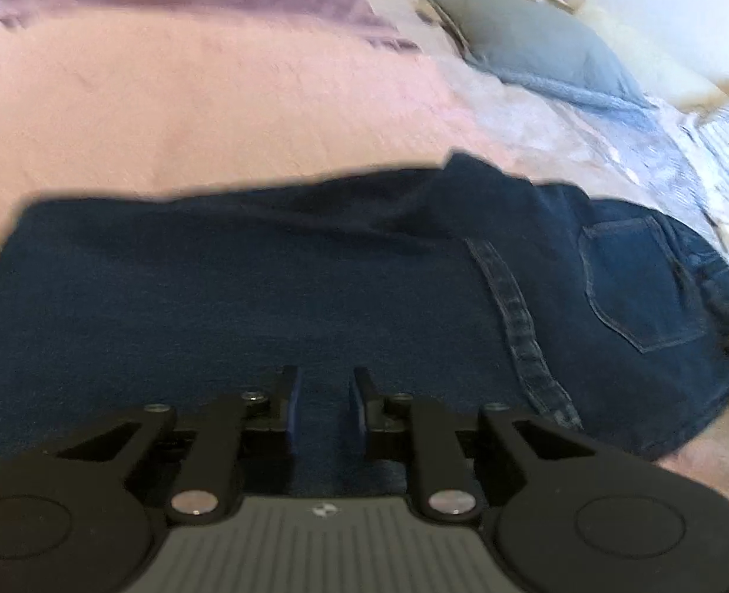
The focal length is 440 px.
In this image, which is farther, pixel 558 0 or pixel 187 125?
pixel 558 0

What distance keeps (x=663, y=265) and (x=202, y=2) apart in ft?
2.157

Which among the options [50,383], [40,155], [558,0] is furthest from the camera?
[558,0]

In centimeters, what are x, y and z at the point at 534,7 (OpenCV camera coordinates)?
(38.1, -60.4, 74.4)

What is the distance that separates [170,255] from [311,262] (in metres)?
0.065

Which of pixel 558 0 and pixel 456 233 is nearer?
pixel 456 233

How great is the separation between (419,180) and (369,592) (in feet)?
0.795

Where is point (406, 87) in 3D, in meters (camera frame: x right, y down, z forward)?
(0.058, -0.270, 0.528)

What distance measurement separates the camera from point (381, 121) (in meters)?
0.438

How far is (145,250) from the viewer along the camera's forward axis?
0.175 meters

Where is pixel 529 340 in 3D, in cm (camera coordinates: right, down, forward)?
(8.8, 2.4, 22.3)

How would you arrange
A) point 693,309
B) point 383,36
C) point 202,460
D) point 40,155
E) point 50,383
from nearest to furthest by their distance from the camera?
1. point 202,460
2. point 50,383
3. point 40,155
4. point 693,309
5. point 383,36

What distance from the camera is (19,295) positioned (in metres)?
0.144

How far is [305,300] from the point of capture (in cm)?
19.0

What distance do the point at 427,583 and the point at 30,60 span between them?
53.5 cm

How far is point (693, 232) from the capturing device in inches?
15.17

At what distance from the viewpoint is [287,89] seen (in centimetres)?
41.6

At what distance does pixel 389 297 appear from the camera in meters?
0.207

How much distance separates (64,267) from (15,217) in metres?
0.059

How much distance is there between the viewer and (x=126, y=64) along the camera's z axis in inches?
14.13

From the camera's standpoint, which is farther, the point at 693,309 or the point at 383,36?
the point at 383,36

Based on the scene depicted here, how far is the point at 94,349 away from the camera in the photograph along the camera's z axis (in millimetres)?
140

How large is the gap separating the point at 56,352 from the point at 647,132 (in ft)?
3.295
